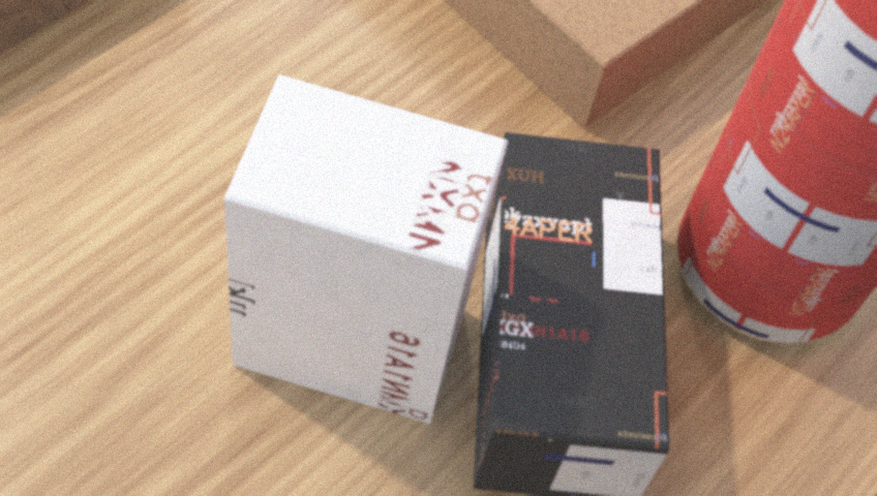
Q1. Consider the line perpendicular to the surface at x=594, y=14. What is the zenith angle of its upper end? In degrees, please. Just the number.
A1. 0

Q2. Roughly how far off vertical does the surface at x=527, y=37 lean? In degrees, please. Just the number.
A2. 0

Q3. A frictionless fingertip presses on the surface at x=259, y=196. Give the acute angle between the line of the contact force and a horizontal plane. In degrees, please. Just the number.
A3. 90

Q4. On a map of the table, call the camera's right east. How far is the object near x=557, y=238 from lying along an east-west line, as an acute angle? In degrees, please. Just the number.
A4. 87

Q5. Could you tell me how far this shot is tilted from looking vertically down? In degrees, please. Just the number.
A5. 32

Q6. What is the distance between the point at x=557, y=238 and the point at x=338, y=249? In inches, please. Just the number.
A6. 2.7

